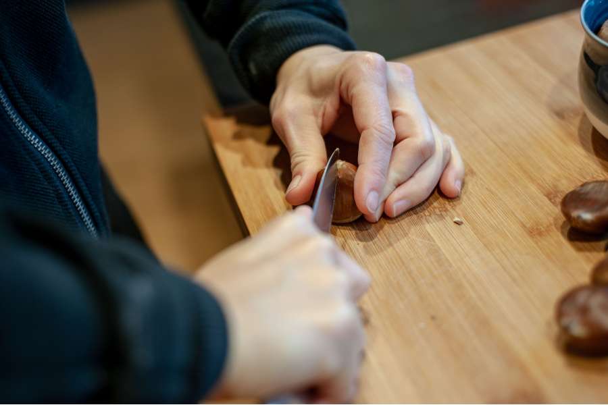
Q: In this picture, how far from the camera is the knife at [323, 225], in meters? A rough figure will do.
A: I'd say 0.44m.
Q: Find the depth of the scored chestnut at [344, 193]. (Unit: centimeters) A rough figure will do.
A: Maybe 45cm.
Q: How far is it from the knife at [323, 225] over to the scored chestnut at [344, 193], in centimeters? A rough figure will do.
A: Close to 2cm.
